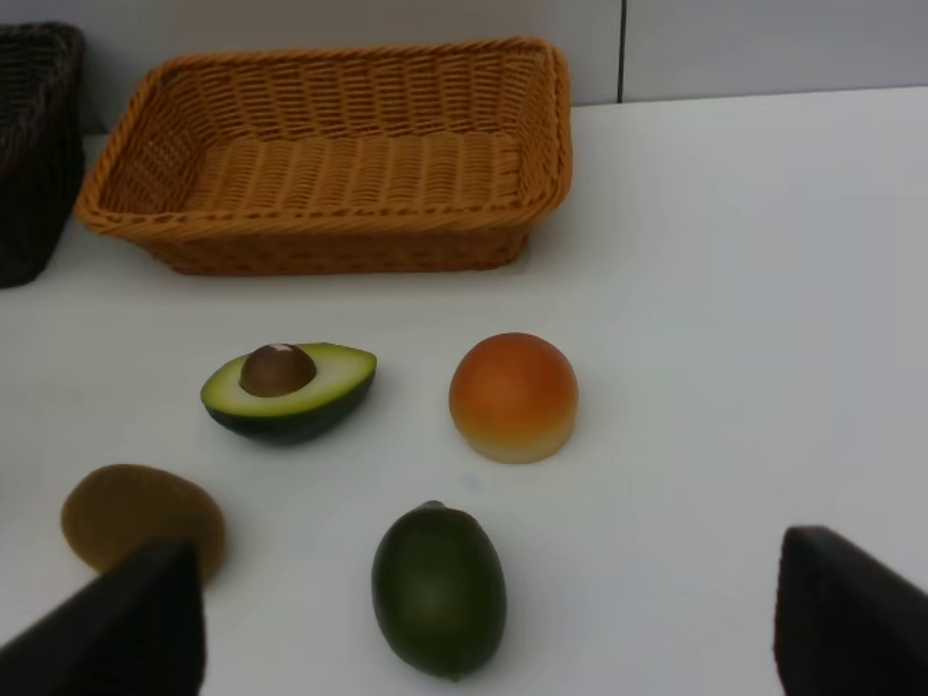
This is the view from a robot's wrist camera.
What's the lateral misalignment of the green fruit seen at (441, 587) relative to the jaws?
Answer: 7 mm left
What's the lateral misalignment of the avocado seen at (292, 389) relative to the jaws?
A: 82 mm right B: 82 mm left
Answer: B
In the image, to point at the green fruit seen at (441, 587), up or down for the end effector?
A: up B: down
Answer: B
